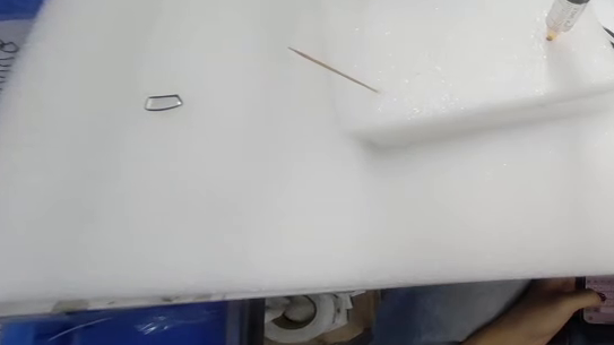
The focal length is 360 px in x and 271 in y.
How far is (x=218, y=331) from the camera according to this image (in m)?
0.528

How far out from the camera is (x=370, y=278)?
22.4 centimetres

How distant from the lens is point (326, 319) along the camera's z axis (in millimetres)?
820

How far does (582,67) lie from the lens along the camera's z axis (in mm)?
155

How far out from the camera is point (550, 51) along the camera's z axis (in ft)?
0.542

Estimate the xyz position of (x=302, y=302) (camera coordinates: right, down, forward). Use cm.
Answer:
(-1.5, 32.3, 85.0)

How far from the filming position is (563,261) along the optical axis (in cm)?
16.9

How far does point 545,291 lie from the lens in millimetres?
279

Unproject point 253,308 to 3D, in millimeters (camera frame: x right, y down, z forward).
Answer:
(-57, 215, 576)

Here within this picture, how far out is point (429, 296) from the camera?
1.037 ft

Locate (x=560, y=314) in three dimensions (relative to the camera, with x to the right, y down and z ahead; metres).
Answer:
(0.171, 0.161, 0.257)

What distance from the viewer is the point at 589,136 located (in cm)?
17.6
